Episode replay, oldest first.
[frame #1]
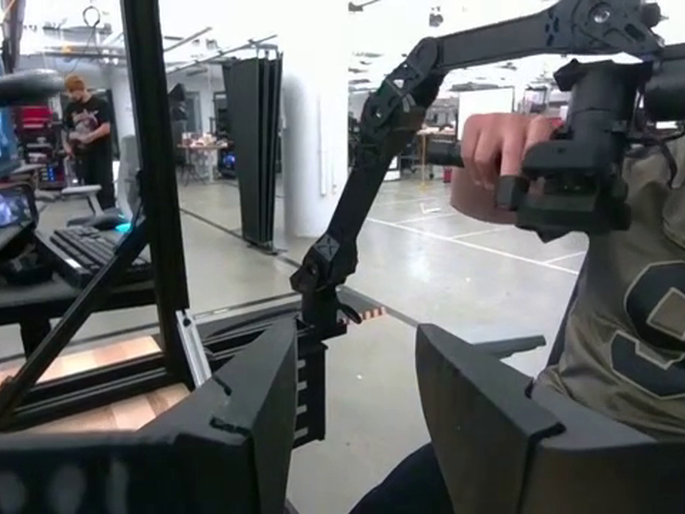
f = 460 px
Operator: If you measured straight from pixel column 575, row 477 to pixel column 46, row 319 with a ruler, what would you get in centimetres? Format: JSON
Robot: {"result_cm": 92.8}
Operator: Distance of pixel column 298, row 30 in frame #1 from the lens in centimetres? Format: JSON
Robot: {"result_cm": 377.3}
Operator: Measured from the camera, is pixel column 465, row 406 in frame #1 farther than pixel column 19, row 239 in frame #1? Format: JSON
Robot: {"result": false}
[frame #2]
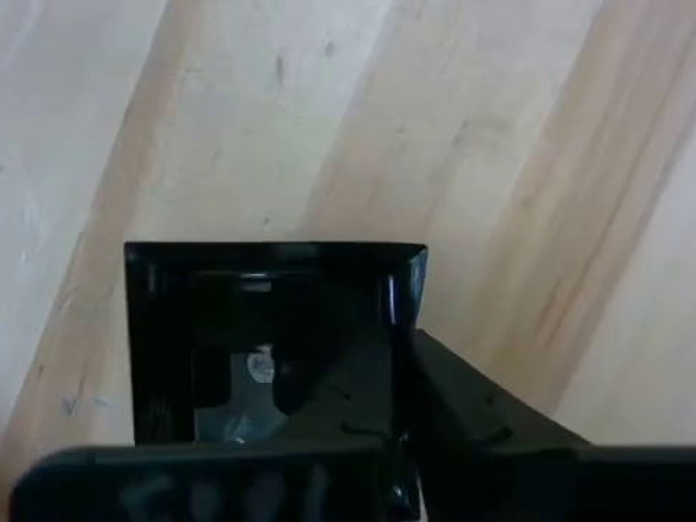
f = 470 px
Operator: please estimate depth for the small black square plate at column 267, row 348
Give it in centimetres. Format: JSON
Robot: {"result_cm": 10.9}
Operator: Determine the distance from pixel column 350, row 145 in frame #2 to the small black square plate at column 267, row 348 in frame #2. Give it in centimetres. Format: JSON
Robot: {"result_cm": 5.5}
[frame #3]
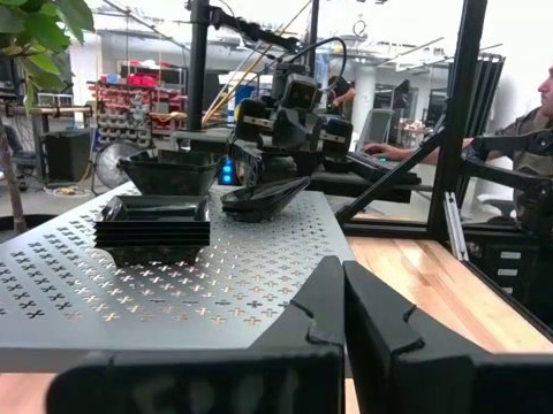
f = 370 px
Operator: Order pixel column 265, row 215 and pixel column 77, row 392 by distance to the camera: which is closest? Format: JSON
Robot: {"result": "pixel column 77, row 392"}
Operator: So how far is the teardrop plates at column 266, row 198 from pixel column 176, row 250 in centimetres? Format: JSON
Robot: {"result_cm": 12.7}
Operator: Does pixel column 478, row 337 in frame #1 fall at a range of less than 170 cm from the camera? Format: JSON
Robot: {"result": true}
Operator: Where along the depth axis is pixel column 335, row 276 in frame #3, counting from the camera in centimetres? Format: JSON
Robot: {"result_cm": 9.0}
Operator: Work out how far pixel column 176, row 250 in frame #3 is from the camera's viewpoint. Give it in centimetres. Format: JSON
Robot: {"result_cm": 23.2}
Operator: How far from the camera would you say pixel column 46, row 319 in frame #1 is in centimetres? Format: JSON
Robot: {"result_cm": 79.2}
